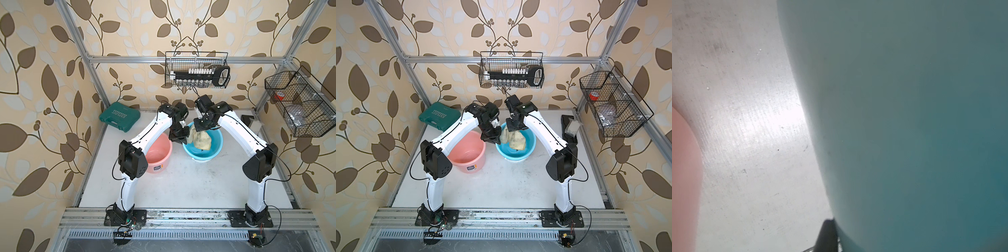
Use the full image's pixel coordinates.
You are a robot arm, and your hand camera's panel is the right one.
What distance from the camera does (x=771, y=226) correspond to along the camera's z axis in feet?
1.080

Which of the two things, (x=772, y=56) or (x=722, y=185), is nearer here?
(x=772, y=56)

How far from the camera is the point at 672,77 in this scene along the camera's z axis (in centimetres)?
20.0

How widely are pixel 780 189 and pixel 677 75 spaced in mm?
168

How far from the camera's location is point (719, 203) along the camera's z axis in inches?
11.08

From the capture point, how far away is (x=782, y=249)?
358 mm

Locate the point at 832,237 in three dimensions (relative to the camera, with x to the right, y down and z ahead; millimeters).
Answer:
(-3, 38, 87)

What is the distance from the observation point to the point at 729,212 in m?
0.293

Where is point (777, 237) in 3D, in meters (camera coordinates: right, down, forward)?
(-0.089, 0.148, 0.344)

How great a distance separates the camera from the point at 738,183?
10.87 inches

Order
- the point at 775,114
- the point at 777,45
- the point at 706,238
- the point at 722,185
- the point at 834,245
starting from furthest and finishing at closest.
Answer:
1. the point at 706,238
2. the point at 722,185
3. the point at 775,114
4. the point at 777,45
5. the point at 834,245

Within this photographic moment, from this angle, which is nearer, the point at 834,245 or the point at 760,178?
the point at 834,245

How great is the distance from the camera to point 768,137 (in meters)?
0.260

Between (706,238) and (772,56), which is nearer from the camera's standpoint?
(772,56)

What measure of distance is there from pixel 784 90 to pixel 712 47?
74mm

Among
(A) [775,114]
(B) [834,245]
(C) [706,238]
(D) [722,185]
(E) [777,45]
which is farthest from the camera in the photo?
(C) [706,238]

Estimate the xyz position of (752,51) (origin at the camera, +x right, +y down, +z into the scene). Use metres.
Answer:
(-0.082, -0.066, 0.210)

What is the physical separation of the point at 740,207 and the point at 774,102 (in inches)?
5.42

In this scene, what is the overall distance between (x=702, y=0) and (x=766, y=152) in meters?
0.155

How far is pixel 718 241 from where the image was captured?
0.309 meters

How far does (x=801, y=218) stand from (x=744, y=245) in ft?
0.264

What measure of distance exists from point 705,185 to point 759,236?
0.110 meters

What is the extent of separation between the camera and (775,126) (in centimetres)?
25.7
